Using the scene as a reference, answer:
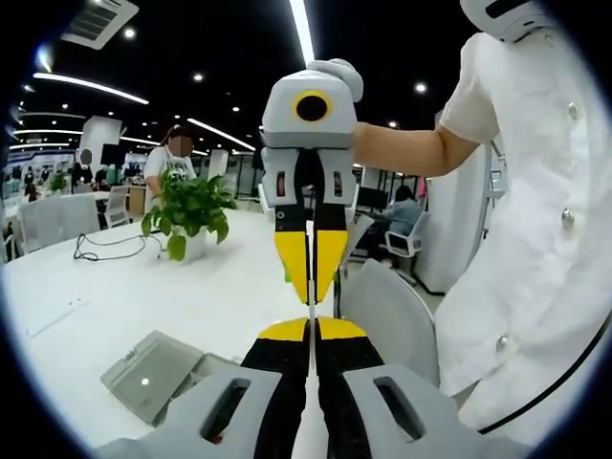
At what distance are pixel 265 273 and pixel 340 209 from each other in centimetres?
55.7

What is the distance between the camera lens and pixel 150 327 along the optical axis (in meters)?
0.272

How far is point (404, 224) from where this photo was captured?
229.4 centimetres

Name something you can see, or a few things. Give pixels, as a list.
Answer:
- divider [312, 311]

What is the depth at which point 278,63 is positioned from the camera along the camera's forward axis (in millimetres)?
2330

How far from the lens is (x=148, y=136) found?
363.8 centimetres

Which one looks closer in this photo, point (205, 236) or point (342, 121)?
point (342, 121)

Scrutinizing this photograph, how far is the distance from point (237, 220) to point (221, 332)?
1.184 m

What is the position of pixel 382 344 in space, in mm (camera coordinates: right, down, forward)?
(118, 191, 278)

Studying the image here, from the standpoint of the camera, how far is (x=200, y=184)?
0.601 metres

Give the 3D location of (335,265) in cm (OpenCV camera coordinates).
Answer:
(1.6, 2.3, 12.5)

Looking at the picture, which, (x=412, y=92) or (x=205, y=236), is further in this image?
(x=412, y=92)

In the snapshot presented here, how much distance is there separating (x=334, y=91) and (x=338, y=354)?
0.518ft

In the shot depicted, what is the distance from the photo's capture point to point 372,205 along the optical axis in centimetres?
356.4

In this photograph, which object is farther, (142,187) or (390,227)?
(142,187)

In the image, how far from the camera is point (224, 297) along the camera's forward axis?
18.19 inches

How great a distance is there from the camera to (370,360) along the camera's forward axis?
0.062 meters

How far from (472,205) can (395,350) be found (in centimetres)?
190.1
